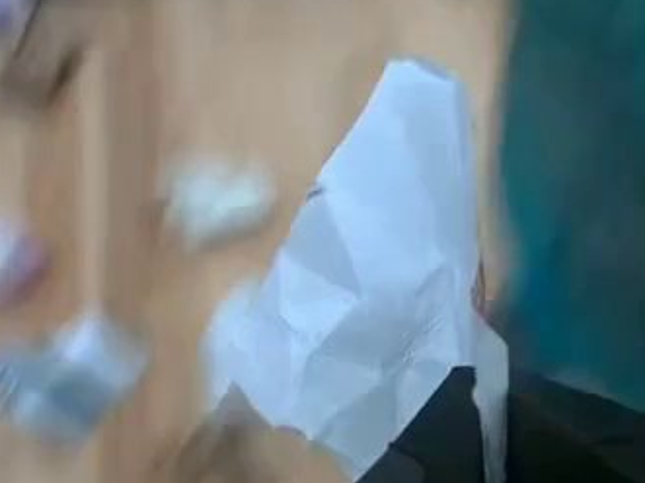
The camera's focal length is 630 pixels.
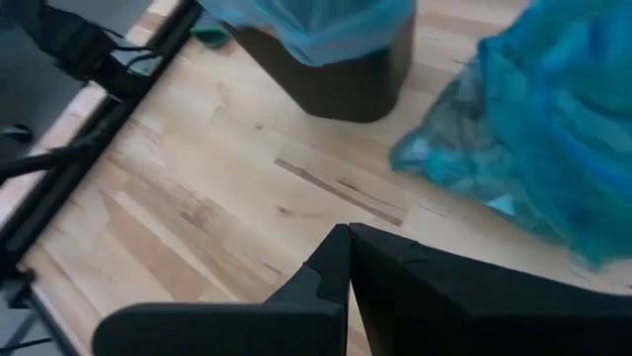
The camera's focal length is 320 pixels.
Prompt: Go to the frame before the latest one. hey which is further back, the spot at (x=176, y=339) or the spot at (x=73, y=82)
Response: spot at (x=73, y=82)

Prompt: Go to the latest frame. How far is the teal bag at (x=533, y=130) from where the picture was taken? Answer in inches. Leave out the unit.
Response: 9.9

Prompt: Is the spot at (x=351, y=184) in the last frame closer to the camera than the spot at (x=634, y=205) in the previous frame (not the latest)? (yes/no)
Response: no

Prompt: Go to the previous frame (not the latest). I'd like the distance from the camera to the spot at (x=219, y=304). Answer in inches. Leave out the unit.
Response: 16.7

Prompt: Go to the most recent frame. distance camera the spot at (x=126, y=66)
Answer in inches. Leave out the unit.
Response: 22.6

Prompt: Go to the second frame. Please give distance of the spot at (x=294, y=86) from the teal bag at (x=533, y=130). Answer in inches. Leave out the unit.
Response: 9.7

